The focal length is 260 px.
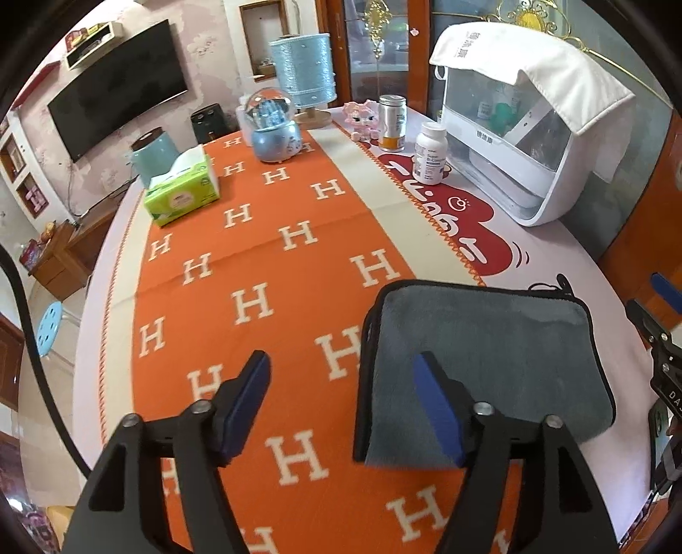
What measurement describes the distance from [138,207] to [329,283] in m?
0.523

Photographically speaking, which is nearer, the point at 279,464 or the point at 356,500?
the point at 356,500

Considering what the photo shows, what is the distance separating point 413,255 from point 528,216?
0.666 ft

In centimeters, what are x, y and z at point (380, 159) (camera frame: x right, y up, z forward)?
(7.8, 24.3, 44.8)

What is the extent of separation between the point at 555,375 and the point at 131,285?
58.4 cm

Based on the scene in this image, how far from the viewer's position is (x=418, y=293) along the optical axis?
0.873ft

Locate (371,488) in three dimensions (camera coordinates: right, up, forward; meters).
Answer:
(0.027, -0.170, 0.175)

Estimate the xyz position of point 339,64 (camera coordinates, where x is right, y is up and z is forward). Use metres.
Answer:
(0.000, 1.135, 0.972)

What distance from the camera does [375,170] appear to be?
0.422 meters

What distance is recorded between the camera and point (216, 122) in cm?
132.2

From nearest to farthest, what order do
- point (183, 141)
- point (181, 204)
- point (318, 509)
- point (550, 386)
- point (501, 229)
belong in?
point (318, 509)
point (550, 386)
point (501, 229)
point (181, 204)
point (183, 141)

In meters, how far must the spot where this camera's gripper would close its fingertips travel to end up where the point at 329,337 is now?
0.130

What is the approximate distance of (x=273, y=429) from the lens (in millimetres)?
210

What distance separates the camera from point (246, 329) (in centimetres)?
27.1

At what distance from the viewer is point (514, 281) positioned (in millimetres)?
279

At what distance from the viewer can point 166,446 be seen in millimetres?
61

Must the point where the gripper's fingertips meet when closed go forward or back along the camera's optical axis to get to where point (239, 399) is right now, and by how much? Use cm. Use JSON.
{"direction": "back", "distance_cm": 4.9}

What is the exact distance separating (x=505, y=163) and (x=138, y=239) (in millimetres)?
633

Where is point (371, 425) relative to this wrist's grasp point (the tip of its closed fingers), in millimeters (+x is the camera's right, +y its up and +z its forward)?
(25, -70, 51)

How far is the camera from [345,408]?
0.219 m

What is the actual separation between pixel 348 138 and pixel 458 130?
0.827 ft

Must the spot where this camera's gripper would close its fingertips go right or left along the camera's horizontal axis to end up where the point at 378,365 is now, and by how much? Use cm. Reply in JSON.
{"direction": "right", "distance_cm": 3.4}

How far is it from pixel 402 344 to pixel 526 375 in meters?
0.137

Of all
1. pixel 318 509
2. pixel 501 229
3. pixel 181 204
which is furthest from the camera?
pixel 181 204

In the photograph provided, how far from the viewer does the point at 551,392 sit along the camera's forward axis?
0.186 meters

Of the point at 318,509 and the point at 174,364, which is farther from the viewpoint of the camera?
the point at 174,364

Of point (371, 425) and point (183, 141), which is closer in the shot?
point (371, 425)
